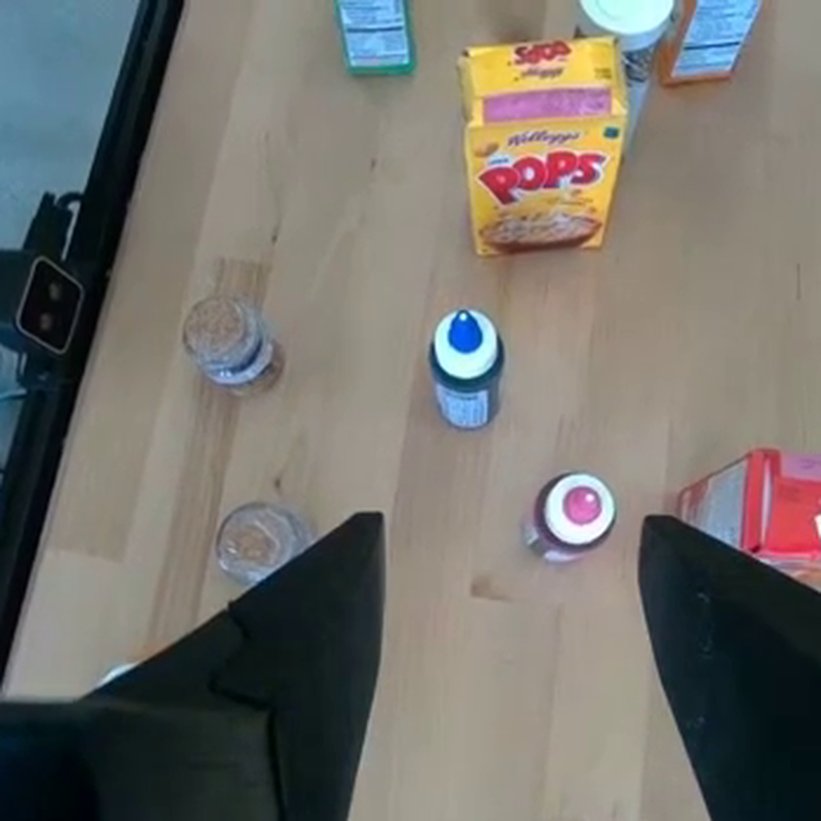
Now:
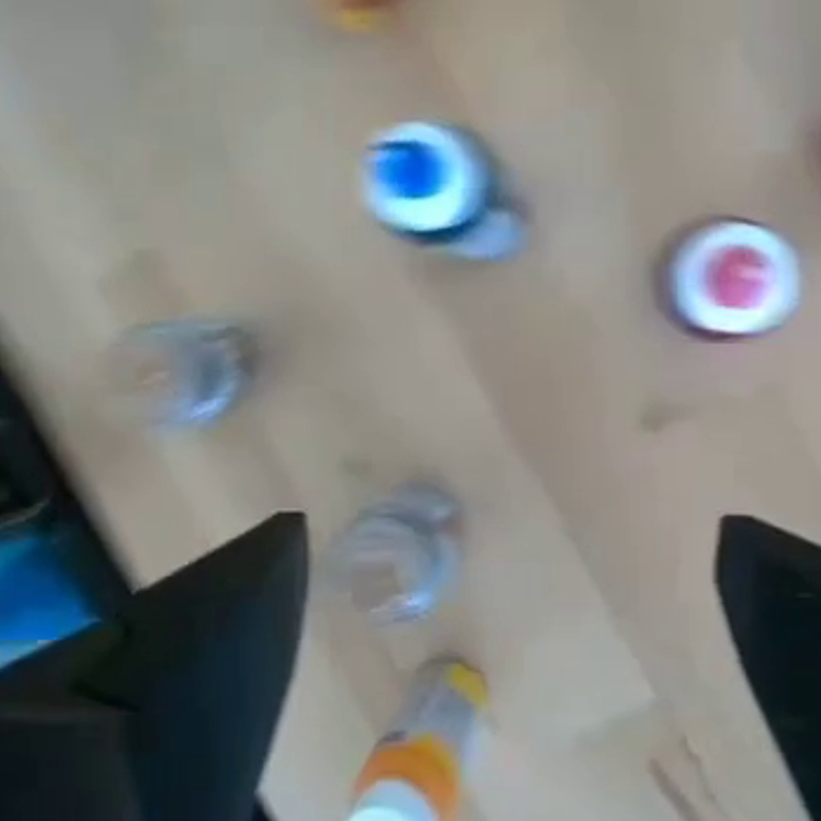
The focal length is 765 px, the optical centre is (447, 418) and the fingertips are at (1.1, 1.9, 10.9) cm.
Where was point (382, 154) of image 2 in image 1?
[456, 313]
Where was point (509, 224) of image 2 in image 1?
[485, 405]
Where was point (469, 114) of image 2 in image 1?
[505, 338]
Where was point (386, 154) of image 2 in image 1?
[459, 315]
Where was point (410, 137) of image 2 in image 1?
[476, 317]
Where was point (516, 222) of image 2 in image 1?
[489, 408]
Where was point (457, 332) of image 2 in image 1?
[405, 447]
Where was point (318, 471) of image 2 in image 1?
[250, 465]
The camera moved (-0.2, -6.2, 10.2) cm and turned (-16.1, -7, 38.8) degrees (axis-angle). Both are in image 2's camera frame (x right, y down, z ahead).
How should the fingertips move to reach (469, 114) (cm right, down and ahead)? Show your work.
In image 1: (505, 338)
Lens distortion: too large to triangulate
Estimated depth: about 29.0 cm
Right of the camera = (x - centre x) * depth / focal length = (469 - 447) * 29.0 / 765 = 0.8 cm
Down from the camera = (y - centre y) * depth / focal length = (114 - 418) * 29.0 / 765 = -11.5 cm
Offset = (right, down, depth) - fingertips = (0.8, -11.5, 29.0) - (1.1, 1.9, 10.9) = (-0.3, -13.4, 18.1) cm
Between the fingers? no
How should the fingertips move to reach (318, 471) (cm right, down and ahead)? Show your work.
In image 1: (250, 465)
Lens distortion: small
With the camera's turn undone = (250, 465) rotated by (16.1, 7, -38.8) degrees = (342, 347)
Parallax in y = 347 - 471 = -124 px
Pixels from centre = 347 - 418 = -71 px
Depth = (focal length * move down - pixels from centre * move ahead) / parallax = (765 * (-6.2) - (-71) * 10.2) / (-124) = (-4743 - (-724.2)) / (-124) = -4018.8 / (-124) = 32.4 cm
Right of the camera = (x - centre x) * depth / focal length = (318 - 447) * 32.4 / 765 = -5.5 cm
Down from the camera = (y - centre y) * depth / focal length = (471 - 418) * 32.4 / 765 = 2.2 cm
Offset = (right, down, depth) - fingertips = (-5.5, 2.2, 32.4) - (1.1, 1.9, 10.9) = (-6.6, 0.3, 21.5) cm
Between the fingers? no
